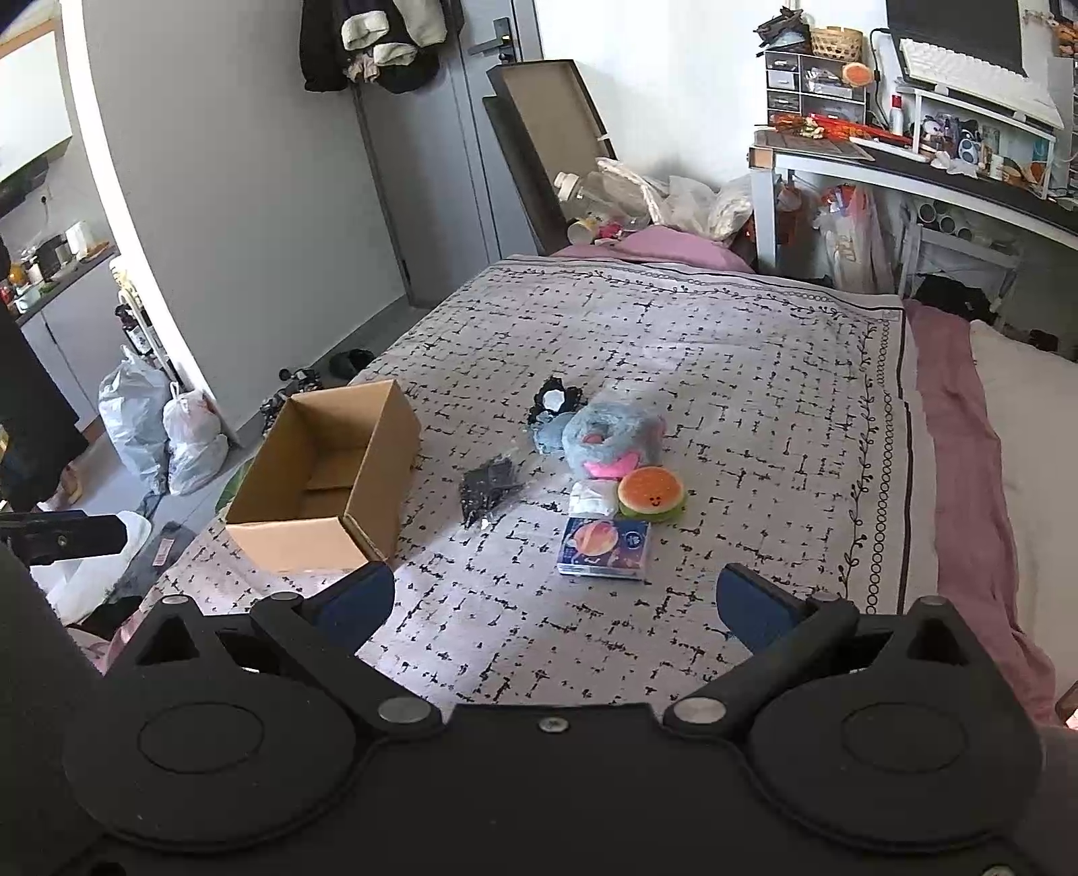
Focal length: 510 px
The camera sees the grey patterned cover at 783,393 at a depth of 551 millimeters.
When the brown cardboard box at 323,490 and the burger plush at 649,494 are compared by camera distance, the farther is the brown cardboard box.
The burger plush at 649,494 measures 59 millimeters across.
